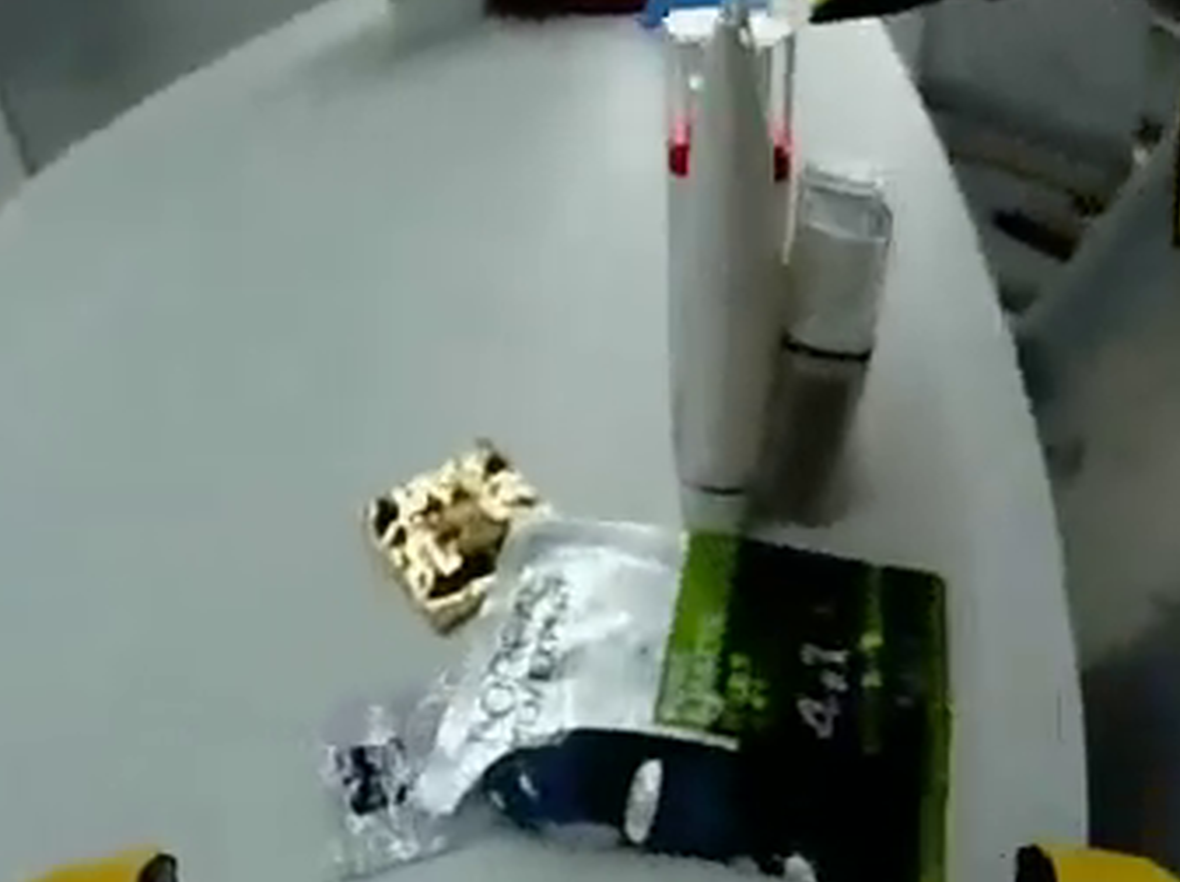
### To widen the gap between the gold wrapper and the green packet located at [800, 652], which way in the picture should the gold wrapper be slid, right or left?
left

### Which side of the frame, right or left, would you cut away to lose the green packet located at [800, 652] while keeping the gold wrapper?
right

